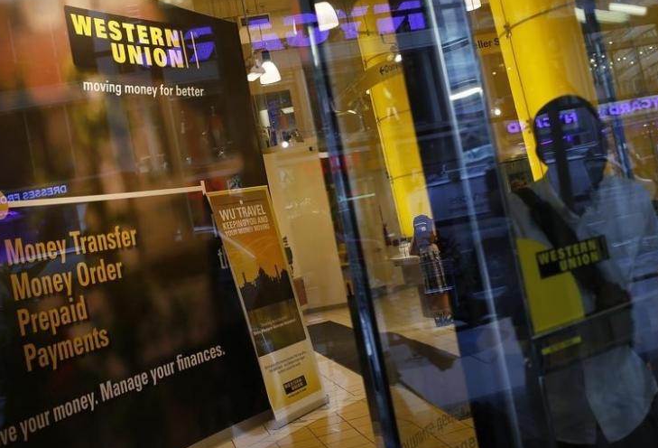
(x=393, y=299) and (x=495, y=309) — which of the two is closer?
(x=495, y=309)

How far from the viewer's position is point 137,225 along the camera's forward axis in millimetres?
4562

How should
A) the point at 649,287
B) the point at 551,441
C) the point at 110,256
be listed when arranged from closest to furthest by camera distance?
1. the point at 551,441
2. the point at 649,287
3. the point at 110,256

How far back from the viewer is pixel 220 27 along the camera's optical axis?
18.5ft

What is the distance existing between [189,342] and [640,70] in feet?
11.7

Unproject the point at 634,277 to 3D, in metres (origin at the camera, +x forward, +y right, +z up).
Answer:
(2.30, 1.10, -0.19)

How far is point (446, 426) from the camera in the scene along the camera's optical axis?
2763 millimetres

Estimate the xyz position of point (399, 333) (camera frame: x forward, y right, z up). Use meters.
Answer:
(2.74, 0.30, -0.47)

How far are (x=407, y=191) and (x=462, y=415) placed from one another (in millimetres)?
1353

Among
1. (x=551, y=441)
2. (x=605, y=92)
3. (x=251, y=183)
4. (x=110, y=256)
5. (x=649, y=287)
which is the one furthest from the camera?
(x=251, y=183)

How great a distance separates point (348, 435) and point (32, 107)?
3.00 m

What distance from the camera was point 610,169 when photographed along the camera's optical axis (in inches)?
102

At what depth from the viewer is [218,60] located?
5.53 metres

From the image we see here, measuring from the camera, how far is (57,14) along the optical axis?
167 inches

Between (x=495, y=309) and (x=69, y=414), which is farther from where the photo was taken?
(x=69, y=414)

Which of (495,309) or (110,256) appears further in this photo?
(110,256)

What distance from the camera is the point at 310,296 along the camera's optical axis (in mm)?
11570

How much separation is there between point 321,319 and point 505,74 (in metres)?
7.15

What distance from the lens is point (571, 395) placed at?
6.64ft

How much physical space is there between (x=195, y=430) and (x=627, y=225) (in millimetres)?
3620

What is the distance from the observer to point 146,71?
488 cm

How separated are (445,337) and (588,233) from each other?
1.20m

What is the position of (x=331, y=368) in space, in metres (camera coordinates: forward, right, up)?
(6.96, 0.03, -1.56)
